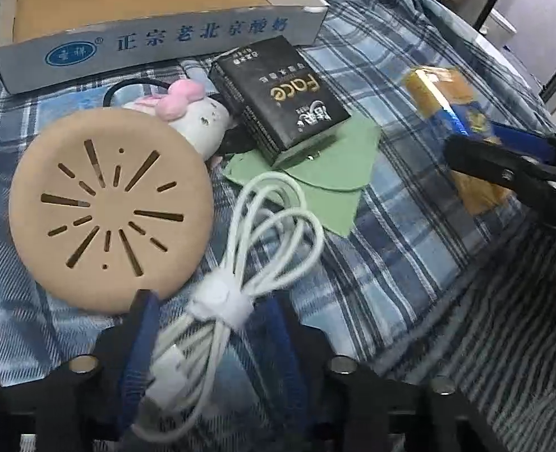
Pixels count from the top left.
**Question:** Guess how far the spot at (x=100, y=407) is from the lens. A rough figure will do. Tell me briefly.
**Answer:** Close to 61 mm.

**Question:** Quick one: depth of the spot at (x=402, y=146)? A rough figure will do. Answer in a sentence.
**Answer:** Its depth is about 225 mm.

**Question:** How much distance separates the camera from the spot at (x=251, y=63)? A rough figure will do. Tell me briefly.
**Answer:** Somewhere near 163 mm.

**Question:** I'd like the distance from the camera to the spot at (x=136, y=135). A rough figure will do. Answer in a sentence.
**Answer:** That's 120 mm.

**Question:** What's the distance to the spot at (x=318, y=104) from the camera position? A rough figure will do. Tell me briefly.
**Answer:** 167 mm, roughly.

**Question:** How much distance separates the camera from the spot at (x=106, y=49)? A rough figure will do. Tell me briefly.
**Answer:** Looks like 165 mm.

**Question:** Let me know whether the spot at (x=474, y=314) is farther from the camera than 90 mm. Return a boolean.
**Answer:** True

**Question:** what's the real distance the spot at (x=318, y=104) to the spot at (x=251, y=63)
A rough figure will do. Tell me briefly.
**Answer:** approx 40 mm

